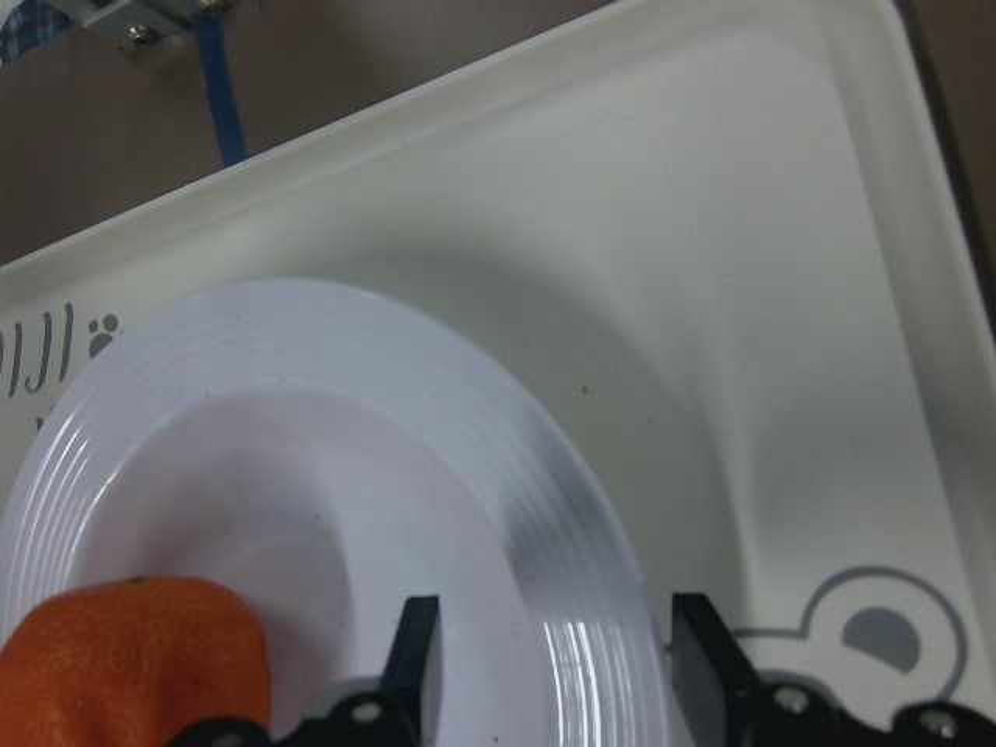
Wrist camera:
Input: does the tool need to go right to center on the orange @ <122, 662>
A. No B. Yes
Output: A.
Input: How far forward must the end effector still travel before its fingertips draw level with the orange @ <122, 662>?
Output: 0.018 metres
